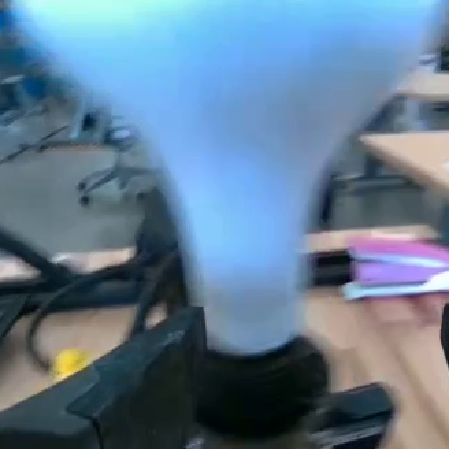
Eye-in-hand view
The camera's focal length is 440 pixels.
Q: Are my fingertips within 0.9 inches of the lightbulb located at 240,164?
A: No.
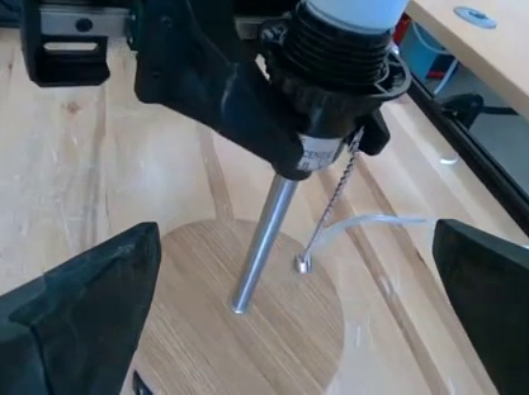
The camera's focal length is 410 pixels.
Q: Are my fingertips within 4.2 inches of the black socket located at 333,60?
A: Yes.
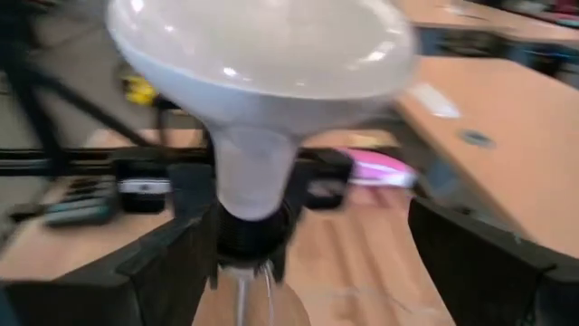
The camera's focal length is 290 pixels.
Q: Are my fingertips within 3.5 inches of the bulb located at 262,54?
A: Yes.
